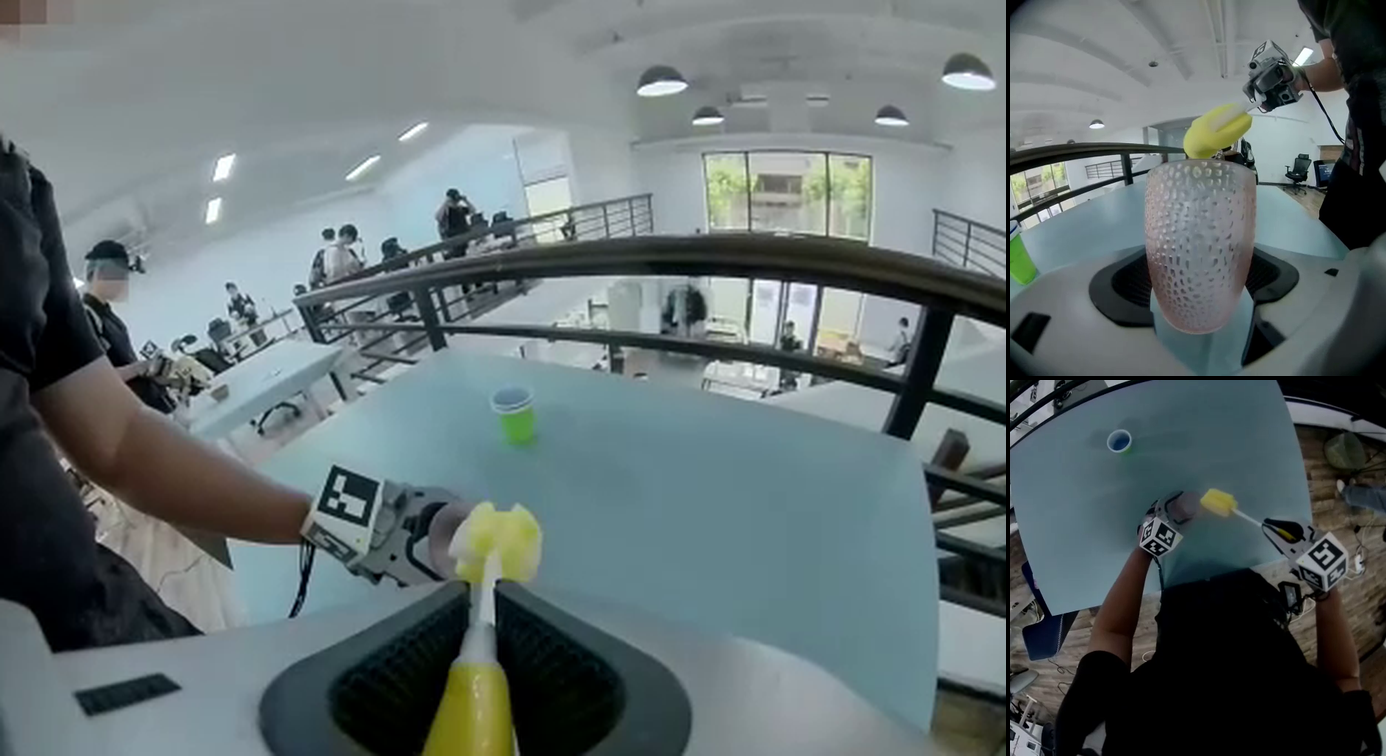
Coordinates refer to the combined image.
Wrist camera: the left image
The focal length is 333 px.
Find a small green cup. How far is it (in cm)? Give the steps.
Location: (514, 419)
Edges: (513, 387), (513, 443)
Size in pixels = 443 - 387 = 56 px
Actual size ≈ 9.5 cm
Distance = focal length · actual size / size in pixels = 333 · 9.5 / 56 = 56.5 cm
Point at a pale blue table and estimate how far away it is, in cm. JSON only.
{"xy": [727, 501], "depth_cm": 37.8}
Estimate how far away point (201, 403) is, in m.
1.516
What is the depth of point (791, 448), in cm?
40.6
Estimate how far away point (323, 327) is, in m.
2.020
